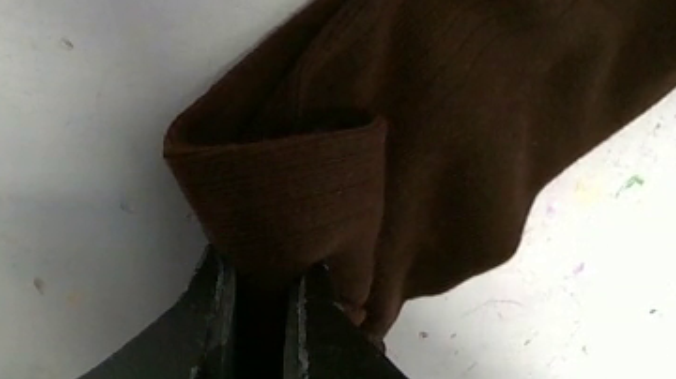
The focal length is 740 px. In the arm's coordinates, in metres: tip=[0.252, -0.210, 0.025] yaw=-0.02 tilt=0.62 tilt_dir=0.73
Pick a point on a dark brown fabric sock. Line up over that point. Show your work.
Dark brown fabric sock: pixel (384, 143)
Spot straight below the gripper: (237, 221)
Error right in the image ≈ 0.029 m
Error up in the image ≈ 0.019 m
Image right, in the arm's axes = (cos(yaw), sin(yaw)) = (cos(-0.02), sin(-0.02)) = (1.000, -0.020)
Image up, in the arm's axes = (-sin(yaw), cos(yaw)) = (0.020, 1.000)
Move = error right * image right + error up * image up = 0.029 * (1.000, -0.020) + 0.019 * (0.020, 1.000) = (0.029, 0.018) m
Goal = tip + move = (0.252, -0.210) + (0.029, 0.018) = (0.281, -0.192) m
Distance to move = sqrt(0.029^2 + 0.018^2) = 0.034 m
Lined up before the move (within 0.02 m)? 0.034 >= 0.02, so no
